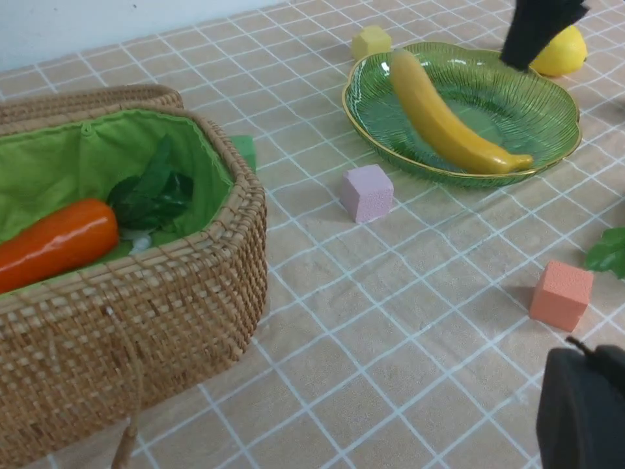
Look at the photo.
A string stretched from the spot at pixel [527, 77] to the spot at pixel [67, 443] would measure 57.6 cm.
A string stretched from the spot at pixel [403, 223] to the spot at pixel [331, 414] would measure 20.8 cm.
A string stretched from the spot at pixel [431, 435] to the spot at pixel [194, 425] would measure 15.7 cm.
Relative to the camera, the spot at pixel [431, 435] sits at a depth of 38.9 cm.
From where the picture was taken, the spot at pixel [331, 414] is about 40.0 cm away.
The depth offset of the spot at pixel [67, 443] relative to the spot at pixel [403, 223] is -17.5 cm.
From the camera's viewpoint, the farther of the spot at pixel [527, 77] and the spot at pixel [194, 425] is the spot at pixel [527, 77].
